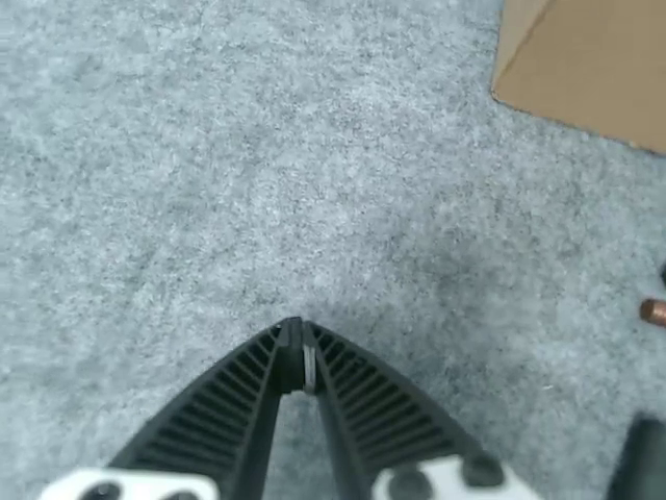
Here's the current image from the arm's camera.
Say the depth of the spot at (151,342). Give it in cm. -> roughly 15.1cm
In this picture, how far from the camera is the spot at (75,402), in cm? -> roughly 14.2cm
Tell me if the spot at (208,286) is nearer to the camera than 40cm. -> yes
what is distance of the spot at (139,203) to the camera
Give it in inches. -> roughly 6.6in
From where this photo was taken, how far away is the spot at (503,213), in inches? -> roughly 7.4in
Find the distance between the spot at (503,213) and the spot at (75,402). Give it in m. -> roughly 0.164m
